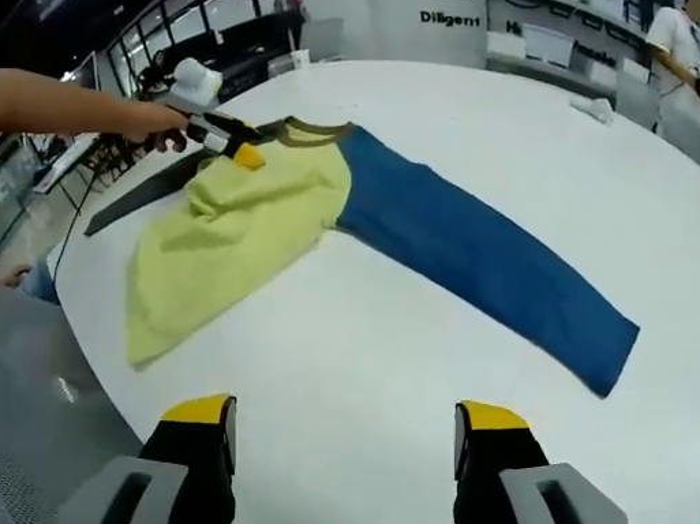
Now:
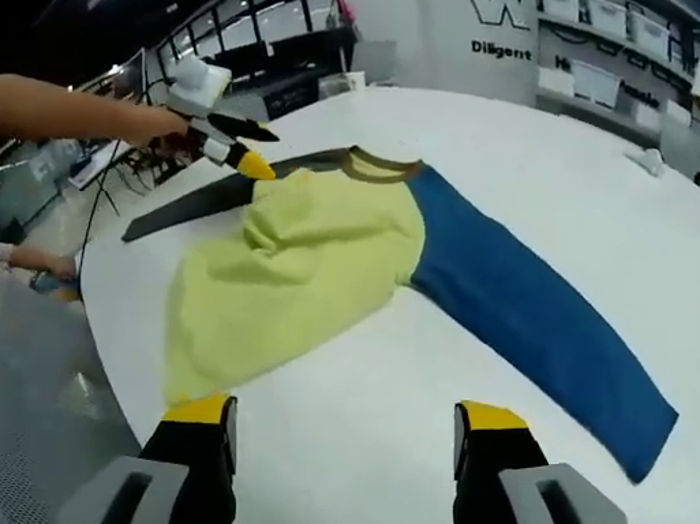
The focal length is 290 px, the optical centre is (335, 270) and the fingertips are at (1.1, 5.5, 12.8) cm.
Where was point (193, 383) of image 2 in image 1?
[151, 342]
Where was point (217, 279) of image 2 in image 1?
[166, 250]
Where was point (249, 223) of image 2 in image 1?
[192, 196]
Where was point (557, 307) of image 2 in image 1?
[488, 235]
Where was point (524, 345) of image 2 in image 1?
[455, 270]
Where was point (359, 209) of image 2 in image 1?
[290, 170]
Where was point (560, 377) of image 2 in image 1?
[498, 297]
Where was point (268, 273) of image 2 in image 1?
[208, 236]
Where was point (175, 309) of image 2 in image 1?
[133, 283]
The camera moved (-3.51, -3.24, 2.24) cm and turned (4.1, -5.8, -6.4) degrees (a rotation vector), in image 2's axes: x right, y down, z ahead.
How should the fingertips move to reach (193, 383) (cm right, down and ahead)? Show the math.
Same point in image 1: (151, 342)
Lens distortion: too large to triangulate
Depth ≈ 21.6 cm
Right of the camera ≈ -12.3 cm
Down from the camera ≈ 9.8 cm
Offset = (right, down, depth) − fingertips = (-12.3, 9.8, 21.6) − (1.1, 5.5, 12.8) = (-13.4, 4.3, 8.8) cm
Between the fingers? no
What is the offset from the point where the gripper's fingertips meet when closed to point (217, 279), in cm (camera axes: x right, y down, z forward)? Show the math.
Same point in image 1: (166, 250)
Lens distortion: too large to triangulate
Depth ≈ 30.5 cm
Right of the camera ≈ -13.2 cm
Down from the camera ≈ 0.9 cm
Offset = (right, down, depth) − fingertips = (-13.2, 0.9, 30.5) − (1.1, 5.5, 12.8) = (-14.3, -4.6, 17.7) cm
Between the fingers? no
